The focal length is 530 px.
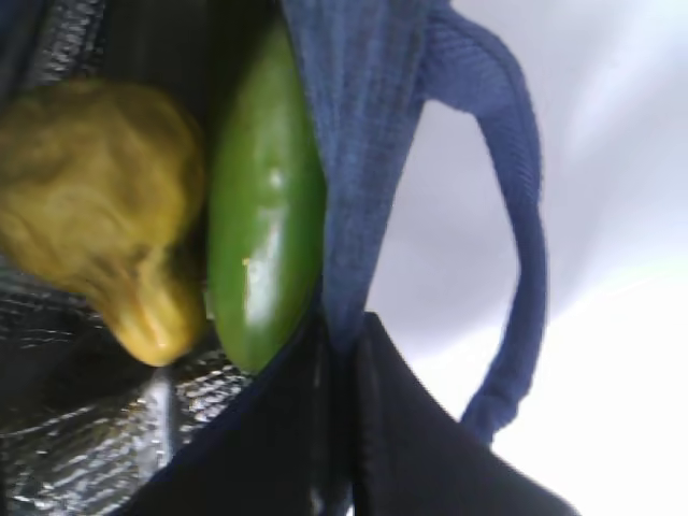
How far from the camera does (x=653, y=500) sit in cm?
23.0

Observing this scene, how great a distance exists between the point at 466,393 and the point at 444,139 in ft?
0.391

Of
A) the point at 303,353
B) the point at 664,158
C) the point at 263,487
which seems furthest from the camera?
the point at 664,158

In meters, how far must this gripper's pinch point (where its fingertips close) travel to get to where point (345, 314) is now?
0.014

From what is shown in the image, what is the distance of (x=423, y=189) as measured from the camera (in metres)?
0.249

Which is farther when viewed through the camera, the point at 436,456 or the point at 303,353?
the point at 303,353

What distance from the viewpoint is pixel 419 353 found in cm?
25.4

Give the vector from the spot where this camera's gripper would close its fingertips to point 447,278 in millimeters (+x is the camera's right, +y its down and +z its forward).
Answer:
(49, -6, 128)

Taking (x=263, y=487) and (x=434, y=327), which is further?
(x=434, y=327)

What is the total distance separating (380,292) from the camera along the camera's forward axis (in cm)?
25.7

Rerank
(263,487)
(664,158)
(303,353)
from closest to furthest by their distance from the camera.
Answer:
1. (263,487)
2. (303,353)
3. (664,158)

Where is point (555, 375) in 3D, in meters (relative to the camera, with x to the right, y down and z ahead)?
(0.094, 0.061, 0.238)

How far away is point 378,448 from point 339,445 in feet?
0.106

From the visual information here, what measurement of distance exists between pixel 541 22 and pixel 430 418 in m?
0.213

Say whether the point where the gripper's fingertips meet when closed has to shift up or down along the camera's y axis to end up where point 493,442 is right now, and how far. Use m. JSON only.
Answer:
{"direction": "down", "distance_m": 0.069}

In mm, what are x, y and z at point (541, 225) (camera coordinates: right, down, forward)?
(86, -6, 234)

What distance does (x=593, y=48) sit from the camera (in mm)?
230

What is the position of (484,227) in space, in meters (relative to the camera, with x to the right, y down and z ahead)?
(0.063, -0.005, 0.242)

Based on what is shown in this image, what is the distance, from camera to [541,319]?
0.237m

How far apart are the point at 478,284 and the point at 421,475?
189 mm

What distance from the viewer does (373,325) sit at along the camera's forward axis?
0.110 meters

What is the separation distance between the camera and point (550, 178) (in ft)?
0.774

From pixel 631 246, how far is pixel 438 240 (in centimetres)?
8.2

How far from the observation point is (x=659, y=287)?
0.225 meters

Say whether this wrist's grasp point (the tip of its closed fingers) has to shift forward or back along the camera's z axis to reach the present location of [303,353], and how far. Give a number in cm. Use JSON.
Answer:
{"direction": "back", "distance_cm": 2.4}

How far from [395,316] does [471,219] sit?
0.059 metres
